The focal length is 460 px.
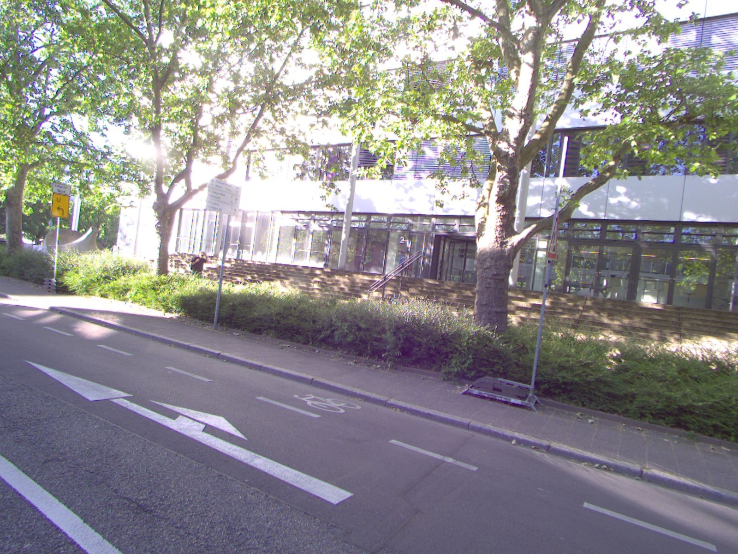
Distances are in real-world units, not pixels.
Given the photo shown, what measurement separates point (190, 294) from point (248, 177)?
18765 mm

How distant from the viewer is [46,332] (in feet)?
27.6

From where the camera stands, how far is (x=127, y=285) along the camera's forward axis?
44.3 feet

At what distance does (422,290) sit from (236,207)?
849cm

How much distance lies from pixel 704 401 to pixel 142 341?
9808mm

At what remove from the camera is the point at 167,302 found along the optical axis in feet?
40.6

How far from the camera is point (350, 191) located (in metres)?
20.5

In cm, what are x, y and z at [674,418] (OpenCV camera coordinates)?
(444, 199, 677)

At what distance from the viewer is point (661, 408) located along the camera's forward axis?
6.80m

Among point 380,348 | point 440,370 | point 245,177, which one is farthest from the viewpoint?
point 245,177

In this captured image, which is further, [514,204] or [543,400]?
[514,204]

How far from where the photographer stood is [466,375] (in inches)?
322

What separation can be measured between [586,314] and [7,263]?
21.4 meters

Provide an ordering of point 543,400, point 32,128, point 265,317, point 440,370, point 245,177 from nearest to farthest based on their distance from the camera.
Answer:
point 543,400 < point 440,370 < point 265,317 < point 32,128 < point 245,177

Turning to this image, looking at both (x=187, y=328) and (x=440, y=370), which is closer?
(x=440, y=370)

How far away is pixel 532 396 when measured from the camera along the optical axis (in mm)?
7230

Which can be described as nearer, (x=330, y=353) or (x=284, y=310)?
(x=330, y=353)

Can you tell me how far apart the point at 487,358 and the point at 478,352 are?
18 centimetres

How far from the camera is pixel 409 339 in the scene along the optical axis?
883 centimetres

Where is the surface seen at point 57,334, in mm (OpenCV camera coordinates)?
(-5889, 1055, 8362)

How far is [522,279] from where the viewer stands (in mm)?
20493

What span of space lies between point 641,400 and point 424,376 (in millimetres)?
3389

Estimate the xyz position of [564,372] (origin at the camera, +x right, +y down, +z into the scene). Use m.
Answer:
(3.18, 1.50, 7.49)
